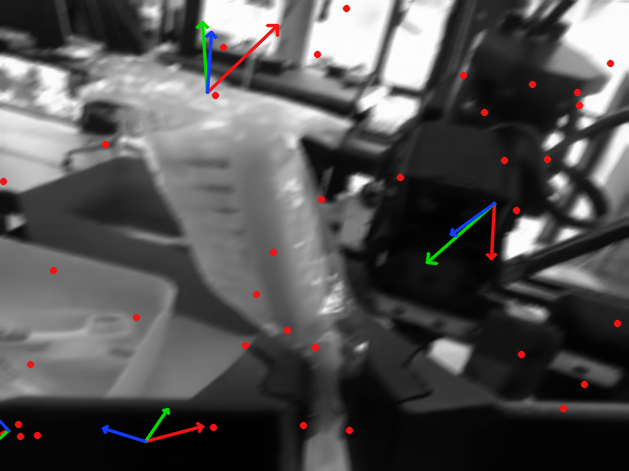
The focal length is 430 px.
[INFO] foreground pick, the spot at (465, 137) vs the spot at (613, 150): the spot at (465, 137)
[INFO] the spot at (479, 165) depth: 0.183 m
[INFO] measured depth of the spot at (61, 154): 2.777 m
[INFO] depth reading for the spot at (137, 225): 0.504 m
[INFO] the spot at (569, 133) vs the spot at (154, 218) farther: the spot at (154, 218)
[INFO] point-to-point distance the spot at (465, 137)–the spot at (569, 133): 0.073 m
